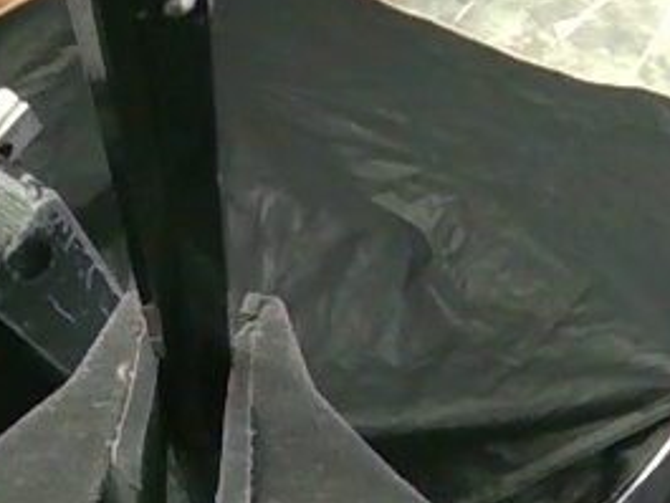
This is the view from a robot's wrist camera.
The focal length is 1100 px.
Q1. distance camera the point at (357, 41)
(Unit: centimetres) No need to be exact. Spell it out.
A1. sixty-two centimetres

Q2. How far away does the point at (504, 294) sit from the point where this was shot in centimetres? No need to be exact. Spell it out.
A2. fifty-two centimetres

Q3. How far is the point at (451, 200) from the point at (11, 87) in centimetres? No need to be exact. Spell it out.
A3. twenty-six centimetres

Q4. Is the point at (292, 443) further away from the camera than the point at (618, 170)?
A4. nope

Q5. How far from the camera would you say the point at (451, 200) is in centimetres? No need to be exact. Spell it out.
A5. fifty-five centimetres

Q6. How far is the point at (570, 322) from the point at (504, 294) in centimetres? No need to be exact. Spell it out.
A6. three centimetres

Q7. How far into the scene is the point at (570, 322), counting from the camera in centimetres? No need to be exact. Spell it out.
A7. fifty-one centimetres

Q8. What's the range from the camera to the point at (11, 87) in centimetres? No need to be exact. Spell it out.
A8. sixty-one centimetres

